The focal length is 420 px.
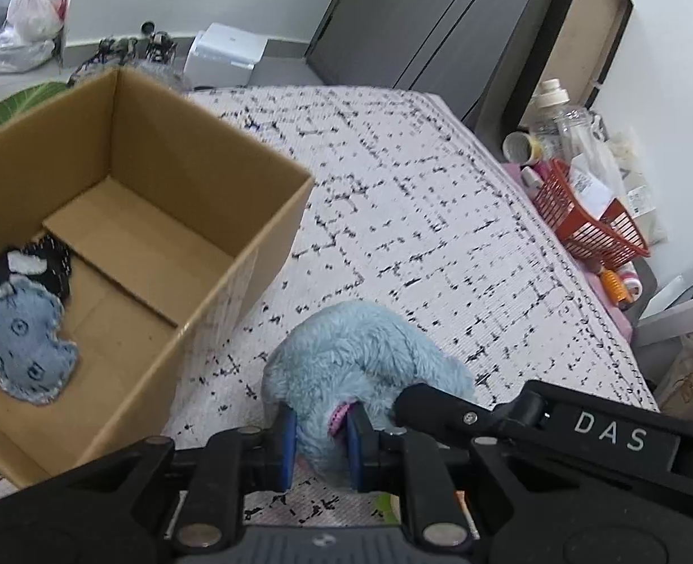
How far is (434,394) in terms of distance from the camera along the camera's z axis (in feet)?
0.458

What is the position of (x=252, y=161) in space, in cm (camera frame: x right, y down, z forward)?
(-5.2, -6.8, 22.4)

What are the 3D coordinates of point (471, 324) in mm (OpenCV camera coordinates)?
(108, 36, 350)

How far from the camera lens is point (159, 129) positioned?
0.231 metres

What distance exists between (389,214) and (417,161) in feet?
0.338

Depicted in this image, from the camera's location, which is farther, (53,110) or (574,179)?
(574,179)

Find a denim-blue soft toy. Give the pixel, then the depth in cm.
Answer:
[17,341], 15.5 cm

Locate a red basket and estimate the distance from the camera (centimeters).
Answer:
(586,223), 49.7 centimeters

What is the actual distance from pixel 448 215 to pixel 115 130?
31.3cm

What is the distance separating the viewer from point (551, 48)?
1.853 ft

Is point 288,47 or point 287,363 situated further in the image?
point 288,47

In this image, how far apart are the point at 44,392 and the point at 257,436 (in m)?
0.150

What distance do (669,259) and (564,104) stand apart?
48.0 cm

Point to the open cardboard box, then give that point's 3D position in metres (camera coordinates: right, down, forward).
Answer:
[237, 268], at (-0.043, -0.006, 0.161)

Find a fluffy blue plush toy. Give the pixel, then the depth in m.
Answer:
(355, 353), 0.143 m

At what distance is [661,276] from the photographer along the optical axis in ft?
2.577

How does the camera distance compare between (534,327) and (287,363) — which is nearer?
(287,363)

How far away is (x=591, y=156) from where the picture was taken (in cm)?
61.1

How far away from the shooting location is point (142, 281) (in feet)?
0.778

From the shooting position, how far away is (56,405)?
175 mm

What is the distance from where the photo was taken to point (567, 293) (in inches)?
17.68
